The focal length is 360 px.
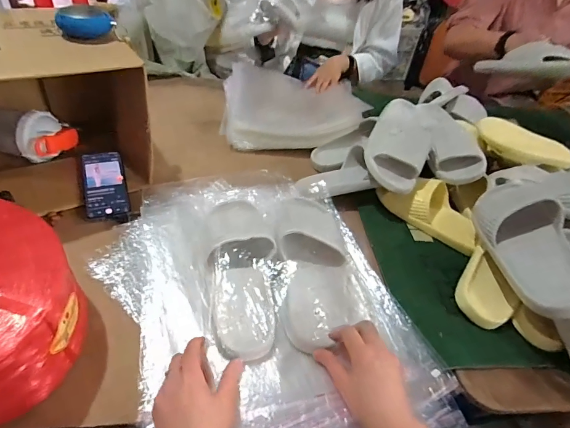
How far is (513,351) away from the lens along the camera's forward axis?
0.555 metres

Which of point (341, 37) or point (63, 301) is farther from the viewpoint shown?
point (341, 37)

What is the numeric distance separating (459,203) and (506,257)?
255 mm

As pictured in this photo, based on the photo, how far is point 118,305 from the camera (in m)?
0.512

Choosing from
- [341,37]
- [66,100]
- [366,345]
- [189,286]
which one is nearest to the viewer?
[366,345]

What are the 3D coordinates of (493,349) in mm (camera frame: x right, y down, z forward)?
(314, 205, 558)

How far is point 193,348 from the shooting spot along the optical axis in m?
0.436

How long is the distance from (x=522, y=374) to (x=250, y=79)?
0.972 meters

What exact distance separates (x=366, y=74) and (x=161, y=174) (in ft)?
2.909

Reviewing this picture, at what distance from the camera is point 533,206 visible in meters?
0.664

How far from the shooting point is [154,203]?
0.629 m

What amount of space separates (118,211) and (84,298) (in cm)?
19.1

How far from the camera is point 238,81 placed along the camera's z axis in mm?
1079

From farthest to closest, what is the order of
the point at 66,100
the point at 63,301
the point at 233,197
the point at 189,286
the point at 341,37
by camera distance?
1. the point at 341,37
2. the point at 66,100
3. the point at 233,197
4. the point at 189,286
5. the point at 63,301

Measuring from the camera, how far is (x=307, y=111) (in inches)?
38.38

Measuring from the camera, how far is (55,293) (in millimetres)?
389

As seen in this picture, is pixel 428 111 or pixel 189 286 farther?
pixel 428 111

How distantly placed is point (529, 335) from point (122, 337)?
603mm

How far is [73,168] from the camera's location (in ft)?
2.301

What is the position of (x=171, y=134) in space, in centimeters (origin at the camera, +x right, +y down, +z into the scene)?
(-27.2, -19.0, 84.7)

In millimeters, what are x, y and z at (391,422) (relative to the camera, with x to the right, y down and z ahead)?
(118, 233, 404)

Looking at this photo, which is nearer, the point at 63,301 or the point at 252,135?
the point at 63,301

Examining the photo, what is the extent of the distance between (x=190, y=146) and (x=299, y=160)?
0.264 metres
